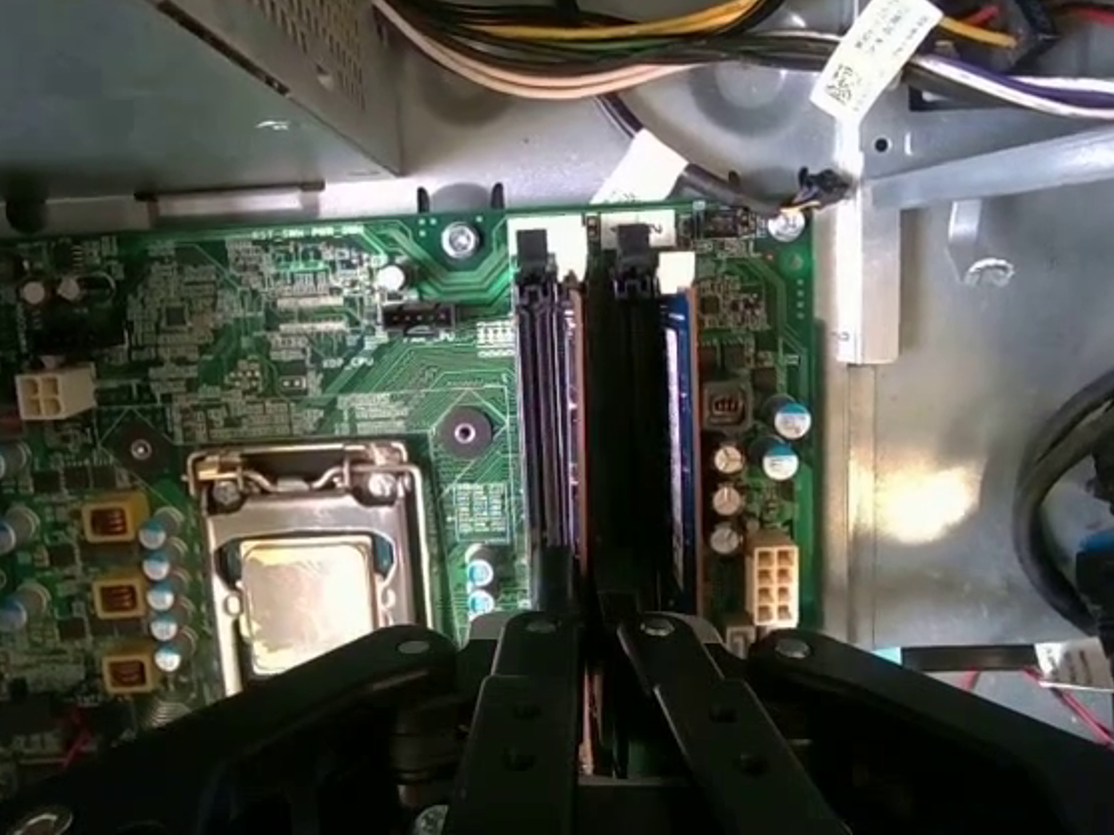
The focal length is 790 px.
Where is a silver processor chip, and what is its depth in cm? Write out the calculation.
Pixel: (310, 600)
Edges: (243, 609), (372, 601)
Size in pixels = sqrt((372 - 243)**2 + (609 - 601)**2) = 129 px
Physical size ~ 3.0 cm
Depth = focal length * physical size / size in pixels = 790 * 3.0 / 129 = 18.4 cm
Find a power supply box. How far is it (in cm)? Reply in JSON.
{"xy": [118, 18], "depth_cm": 6.0}
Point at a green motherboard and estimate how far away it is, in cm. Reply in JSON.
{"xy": [278, 314], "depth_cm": 17.7}
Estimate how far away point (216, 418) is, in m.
0.180
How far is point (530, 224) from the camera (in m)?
0.170
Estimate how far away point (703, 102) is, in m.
0.181
